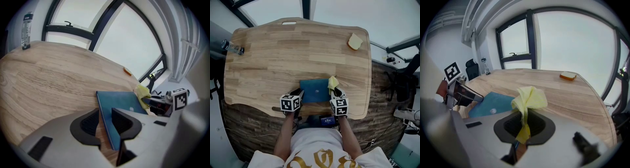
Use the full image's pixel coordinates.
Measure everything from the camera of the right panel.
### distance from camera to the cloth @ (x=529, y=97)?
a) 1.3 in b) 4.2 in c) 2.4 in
b) 4.2 in

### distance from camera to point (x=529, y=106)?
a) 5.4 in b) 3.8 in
b) 3.8 in

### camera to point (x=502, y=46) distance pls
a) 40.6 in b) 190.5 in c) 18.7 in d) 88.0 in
a) 40.6 in

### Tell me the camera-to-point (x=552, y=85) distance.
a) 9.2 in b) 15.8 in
a) 9.2 in

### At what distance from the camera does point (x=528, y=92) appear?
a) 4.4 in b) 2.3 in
a) 4.4 in

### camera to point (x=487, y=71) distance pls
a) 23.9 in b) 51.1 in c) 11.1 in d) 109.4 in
a) 23.9 in

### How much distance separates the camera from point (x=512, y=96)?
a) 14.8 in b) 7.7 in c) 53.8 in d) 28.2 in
b) 7.7 in

